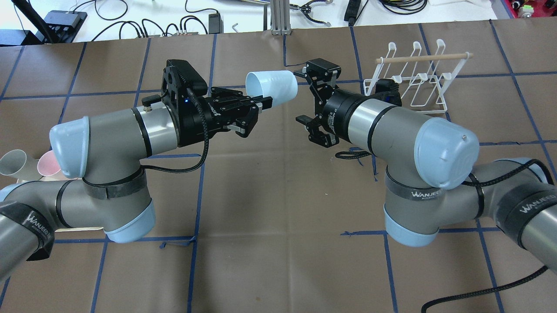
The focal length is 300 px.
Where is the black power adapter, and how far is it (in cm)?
(215, 24), 120.2 cm
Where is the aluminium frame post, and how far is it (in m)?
(280, 19), 1.006 m
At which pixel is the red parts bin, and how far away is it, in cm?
(541, 8), 114.3 cm
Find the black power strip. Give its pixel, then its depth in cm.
(352, 8), 119.8 cm
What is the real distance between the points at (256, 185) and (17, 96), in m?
0.895
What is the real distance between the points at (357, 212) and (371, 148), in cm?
42.3
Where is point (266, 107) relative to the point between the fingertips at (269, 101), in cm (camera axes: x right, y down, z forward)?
-0.4, 1.3, -1.2
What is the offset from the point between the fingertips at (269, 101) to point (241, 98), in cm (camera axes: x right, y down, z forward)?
-4.9, 0.0, -2.8
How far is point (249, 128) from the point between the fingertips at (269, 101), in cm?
9.0
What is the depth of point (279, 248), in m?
0.774
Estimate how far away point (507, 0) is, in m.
1.138
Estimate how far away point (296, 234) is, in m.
0.785
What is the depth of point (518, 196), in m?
0.376
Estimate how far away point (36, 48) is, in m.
1.127
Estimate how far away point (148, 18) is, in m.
1.250
